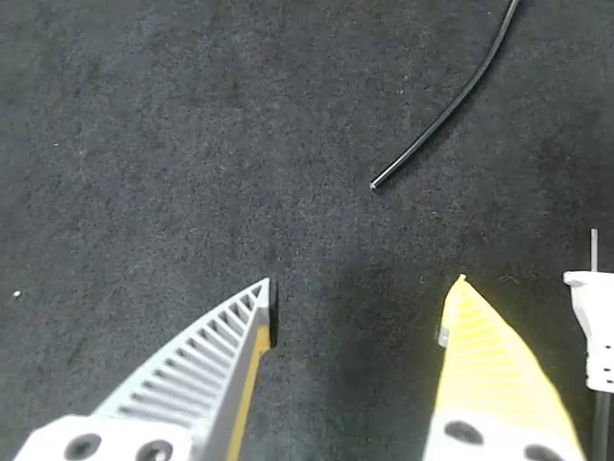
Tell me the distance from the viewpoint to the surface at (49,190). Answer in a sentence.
From where the picture was taken, the surface at (49,190) is about 18.2cm away.
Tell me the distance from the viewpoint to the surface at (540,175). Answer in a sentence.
From where the picture was taken, the surface at (540,175) is about 16.1cm away.
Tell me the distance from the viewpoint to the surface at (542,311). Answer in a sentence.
From where the picture was taken, the surface at (542,311) is about 15.2cm away.
